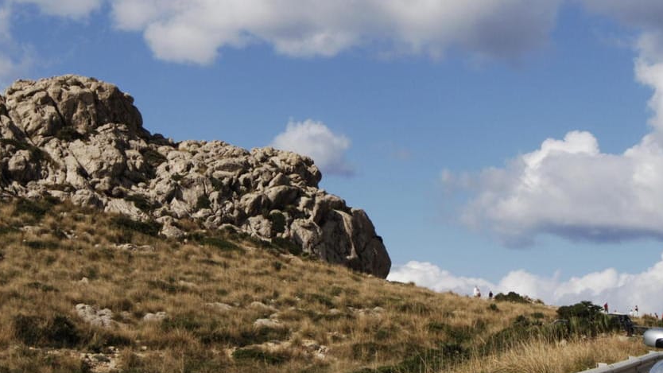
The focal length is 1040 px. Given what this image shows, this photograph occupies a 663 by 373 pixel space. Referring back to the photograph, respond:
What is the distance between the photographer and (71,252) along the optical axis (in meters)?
42.9

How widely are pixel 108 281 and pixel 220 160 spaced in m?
30.7

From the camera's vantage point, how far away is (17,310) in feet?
97.5

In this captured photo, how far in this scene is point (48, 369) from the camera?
75.6 ft

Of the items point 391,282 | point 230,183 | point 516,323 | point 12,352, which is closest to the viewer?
point 12,352

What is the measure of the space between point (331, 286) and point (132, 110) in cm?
3100

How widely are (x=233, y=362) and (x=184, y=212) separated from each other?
34.4 metres

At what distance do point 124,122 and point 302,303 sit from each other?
34.7 metres

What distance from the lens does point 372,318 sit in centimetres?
3747

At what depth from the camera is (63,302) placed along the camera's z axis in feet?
105

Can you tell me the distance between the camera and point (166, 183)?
63191 millimetres

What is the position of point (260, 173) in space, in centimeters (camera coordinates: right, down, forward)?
(-465, -84, 6832)

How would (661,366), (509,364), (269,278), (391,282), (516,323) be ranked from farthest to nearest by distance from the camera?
(391,282), (269,278), (516,323), (509,364), (661,366)

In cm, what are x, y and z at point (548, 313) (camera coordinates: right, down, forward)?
(924, 540, 4392)

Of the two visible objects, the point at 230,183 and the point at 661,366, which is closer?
the point at 661,366

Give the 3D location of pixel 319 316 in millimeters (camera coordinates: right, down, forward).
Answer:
(-418, 4538, 36525)

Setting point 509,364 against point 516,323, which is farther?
point 516,323

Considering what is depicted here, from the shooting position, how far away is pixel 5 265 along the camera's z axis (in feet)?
123

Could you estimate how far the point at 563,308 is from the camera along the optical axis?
30.6 metres

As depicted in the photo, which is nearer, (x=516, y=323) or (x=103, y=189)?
(x=516, y=323)

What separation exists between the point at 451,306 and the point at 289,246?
18.5m

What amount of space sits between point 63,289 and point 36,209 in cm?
1783

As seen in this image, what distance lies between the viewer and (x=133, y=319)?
31789 mm
